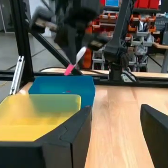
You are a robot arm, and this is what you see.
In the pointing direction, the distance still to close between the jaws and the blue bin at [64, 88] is 14.9 in.
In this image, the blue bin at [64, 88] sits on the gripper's left.
